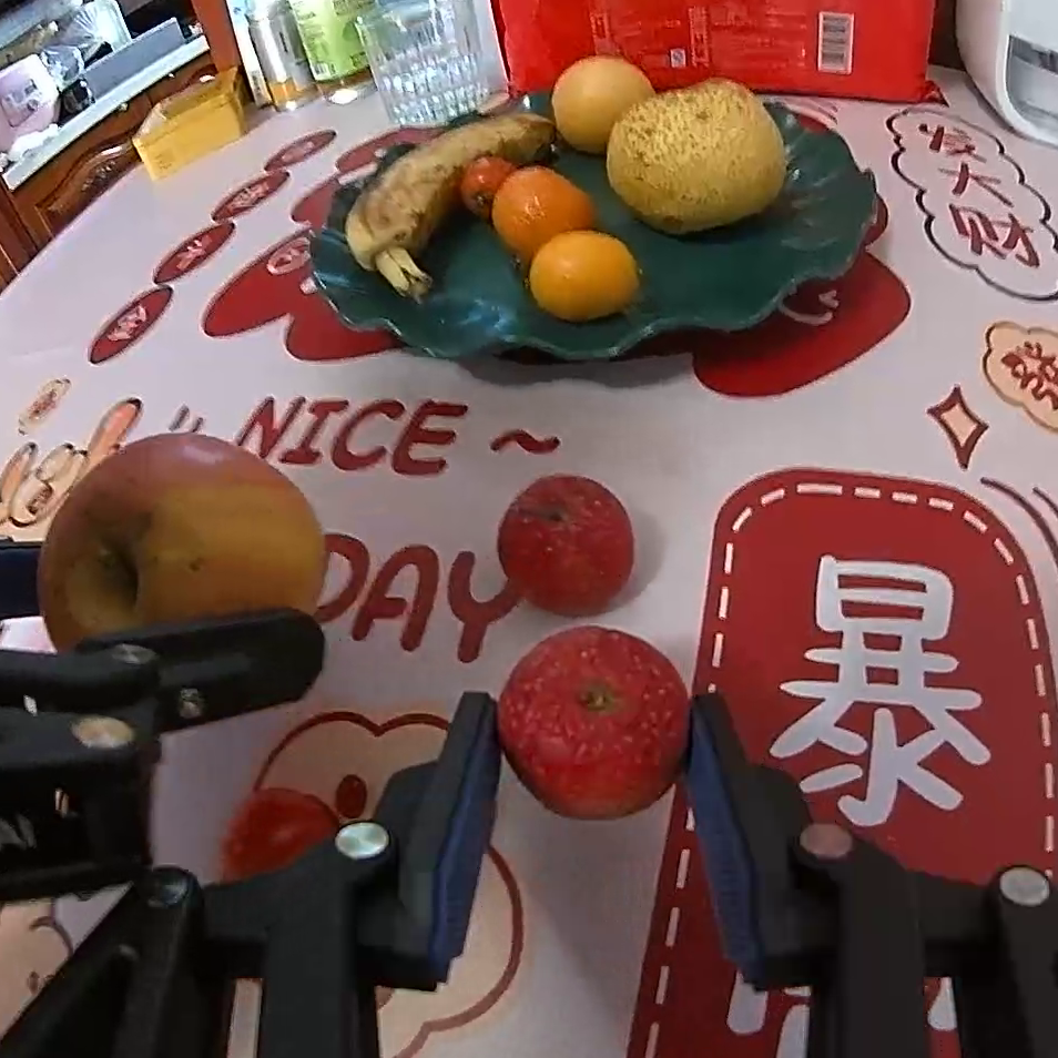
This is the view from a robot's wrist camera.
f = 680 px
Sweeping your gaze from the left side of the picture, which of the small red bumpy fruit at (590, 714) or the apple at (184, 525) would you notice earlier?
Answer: The apple.
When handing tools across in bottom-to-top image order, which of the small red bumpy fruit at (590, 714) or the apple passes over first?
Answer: The small red bumpy fruit.
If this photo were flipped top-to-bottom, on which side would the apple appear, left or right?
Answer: Left.
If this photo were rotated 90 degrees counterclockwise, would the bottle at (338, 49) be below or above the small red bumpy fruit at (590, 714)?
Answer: Below.
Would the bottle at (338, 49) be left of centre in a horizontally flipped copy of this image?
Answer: No.
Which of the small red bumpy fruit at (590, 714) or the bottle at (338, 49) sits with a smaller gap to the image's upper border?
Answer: The bottle.
